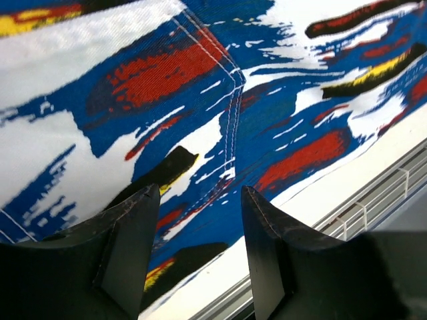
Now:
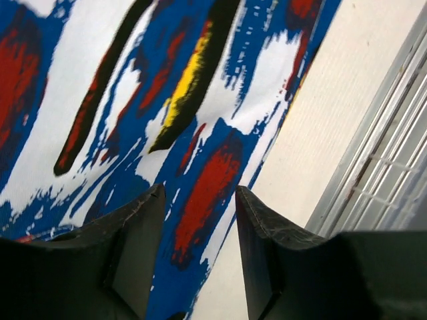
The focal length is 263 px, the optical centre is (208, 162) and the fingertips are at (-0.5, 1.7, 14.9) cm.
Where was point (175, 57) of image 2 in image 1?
[395, 47]
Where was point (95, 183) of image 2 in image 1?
[287, 69]
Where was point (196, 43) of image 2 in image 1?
[402, 53]
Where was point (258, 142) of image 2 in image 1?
[358, 148]
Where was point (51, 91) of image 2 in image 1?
out of view
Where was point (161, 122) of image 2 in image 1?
[356, 76]
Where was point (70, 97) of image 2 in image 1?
out of view
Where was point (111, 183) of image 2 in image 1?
[286, 81]
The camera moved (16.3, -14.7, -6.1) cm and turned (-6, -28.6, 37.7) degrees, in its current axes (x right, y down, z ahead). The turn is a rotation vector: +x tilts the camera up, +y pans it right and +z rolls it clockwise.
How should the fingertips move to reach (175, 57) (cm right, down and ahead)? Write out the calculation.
In image 1: (395, 47)
Lens distortion: small
Corrected for the turn = (395, 47) rotated by (6, 28.6, -37.7) degrees = (499, -299)
Disparity in y = -299 - 57 = -356 px
Pixels from centre = -299 - 162 = -461 px
Depth = (focal length × move down - pixels from centre × move ahead) / disparity = (263 × (-14.7) - (-461) × (-6.1)) / (-356) = (-3866.1 - 2812.1) / (-356) = -6678.2 / (-356) = 18.8 cm
Right of the camera = (x - centre x) × depth / focal length = (175 - 208) × 18.8 / 263 = -2.4 cm
Down from the camera = (y - centre y) × depth / focal length = (57 - 162) × 18.8 / 263 = -7.5 cm
From the fingertips = (right, down, depth) - fingertips = (-2.4, -7.5, 18.8) - (-0.5, 1.7, 14.9) = (-1.9, -9.2, 3.9) cm
If I closed now, would that point be between the fingertips? no
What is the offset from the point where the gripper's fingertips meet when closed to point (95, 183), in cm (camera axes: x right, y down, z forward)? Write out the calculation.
In image 1: (287, 69)
Lens distortion: small
Corrected for the turn = (287, 69) rotated by (6, 28.6, -37.7) degrees = (347, -80)
Disparity in y = -80 - 183 = -263 px
Pixels from centre = -80 - 162 = -242 px
Depth = (focal length × move down - pixels from centre × move ahead) / disparity = (263 × (-14.7) - (-242) × (-6.1)) / (-263) = (-3866.1 - 1476.2) / (-263) = -5342.3 / (-263) = 20.3 cm
Right of the camera = (x - centre x) × depth / focal length = (95 - 208) × 20.3 / 263 = -8.7 cm
Down from the camera = (y - centre y) × depth / focal length = (183 - 162) × 20.3 / 263 = 1.6 cm
From the fingertips = (right, down, depth) - fingertips = (-8.7, 1.6, 20.3) - (-0.5, 1.7, 14.9) = (-8.2, -0.1, 5.4) cm
If I closed now, would that point be between the fingertips? no
